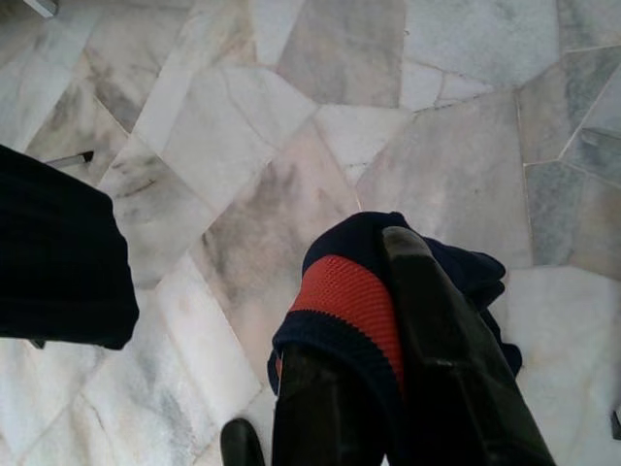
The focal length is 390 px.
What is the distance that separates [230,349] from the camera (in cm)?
74.6

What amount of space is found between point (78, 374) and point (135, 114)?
62.2cm

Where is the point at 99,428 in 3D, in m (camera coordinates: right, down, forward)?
(-0.438, 0.405, 0.806)

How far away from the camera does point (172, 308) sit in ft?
2.669

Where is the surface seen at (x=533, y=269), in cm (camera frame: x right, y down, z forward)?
(34.8, 6.0, 61.9)

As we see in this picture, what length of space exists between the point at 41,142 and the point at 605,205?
130.2cm

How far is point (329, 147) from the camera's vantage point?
78.5 centimetres

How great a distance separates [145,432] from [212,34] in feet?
2.962

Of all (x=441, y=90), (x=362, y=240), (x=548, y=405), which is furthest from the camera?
(x=441, y=90)

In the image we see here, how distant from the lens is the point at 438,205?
0.689 m

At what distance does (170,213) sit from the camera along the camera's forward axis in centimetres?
87.6

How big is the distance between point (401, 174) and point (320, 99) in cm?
24.5

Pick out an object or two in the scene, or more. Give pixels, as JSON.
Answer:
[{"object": "red knitted band", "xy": [345, 295]}]

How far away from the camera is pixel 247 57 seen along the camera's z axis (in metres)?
0.912

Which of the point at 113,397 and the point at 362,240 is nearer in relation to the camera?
the point at 362,240

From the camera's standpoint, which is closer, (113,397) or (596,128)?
(596,128)

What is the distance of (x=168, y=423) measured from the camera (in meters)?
0.753

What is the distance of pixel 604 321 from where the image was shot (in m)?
0.574
